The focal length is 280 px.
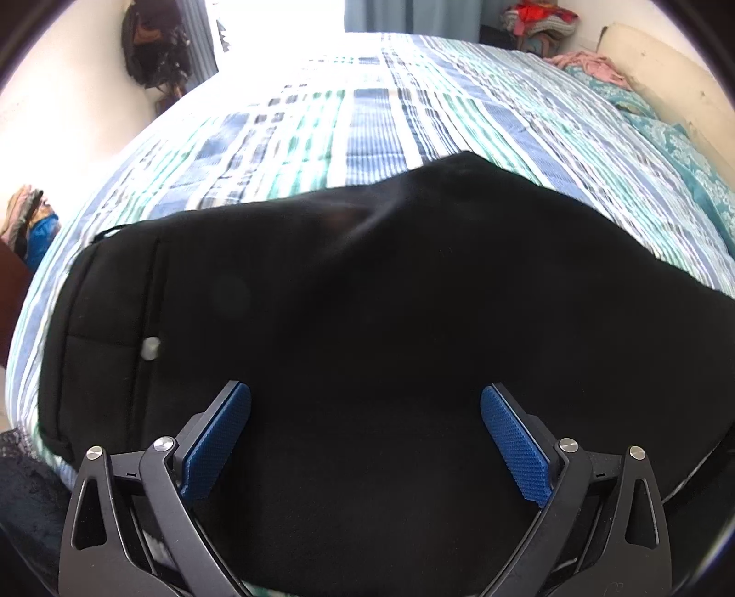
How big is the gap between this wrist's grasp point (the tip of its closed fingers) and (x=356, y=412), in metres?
0.02

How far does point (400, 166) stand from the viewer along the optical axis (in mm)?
228

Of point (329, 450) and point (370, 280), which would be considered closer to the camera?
point (329, 450)

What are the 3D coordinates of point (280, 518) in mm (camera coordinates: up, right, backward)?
(-82, -32, -82)

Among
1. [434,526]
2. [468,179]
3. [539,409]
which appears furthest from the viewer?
[468,179]

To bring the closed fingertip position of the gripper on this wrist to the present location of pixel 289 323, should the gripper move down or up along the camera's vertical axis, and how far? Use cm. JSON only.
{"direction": "up", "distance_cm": 2.6}

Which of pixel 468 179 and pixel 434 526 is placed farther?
pixel 468 179

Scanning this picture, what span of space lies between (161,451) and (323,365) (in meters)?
0.07

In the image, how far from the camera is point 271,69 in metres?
0.52

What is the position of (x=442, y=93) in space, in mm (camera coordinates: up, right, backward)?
(345, 127, -360)

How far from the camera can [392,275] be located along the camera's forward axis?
132 millimetres

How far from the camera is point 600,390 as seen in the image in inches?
4.19

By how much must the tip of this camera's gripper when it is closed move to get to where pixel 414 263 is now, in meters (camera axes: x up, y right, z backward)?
(0.055, 0.024, -0.006)

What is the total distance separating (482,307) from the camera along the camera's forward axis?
13.1cm

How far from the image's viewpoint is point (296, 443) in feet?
0.33

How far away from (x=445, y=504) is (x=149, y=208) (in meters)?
0.34

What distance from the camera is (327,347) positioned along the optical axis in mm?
119

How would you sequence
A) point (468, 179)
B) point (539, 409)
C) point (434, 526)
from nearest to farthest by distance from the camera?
1. point (434, 526)
2. point (539, 409)
3. point (468, 179)

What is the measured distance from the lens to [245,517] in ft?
0.26

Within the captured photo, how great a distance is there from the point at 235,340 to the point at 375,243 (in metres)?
0.08

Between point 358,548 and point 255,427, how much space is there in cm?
6.3

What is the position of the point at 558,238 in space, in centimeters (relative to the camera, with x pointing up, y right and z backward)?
(4.4, 12.8, -15.3)

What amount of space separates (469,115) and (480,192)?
26.5 centimetres

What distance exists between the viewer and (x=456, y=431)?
0.10 metres

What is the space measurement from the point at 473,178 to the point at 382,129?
166 mm

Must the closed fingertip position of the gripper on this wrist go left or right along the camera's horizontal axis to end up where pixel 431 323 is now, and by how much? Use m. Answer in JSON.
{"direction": "right", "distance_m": 0.030}
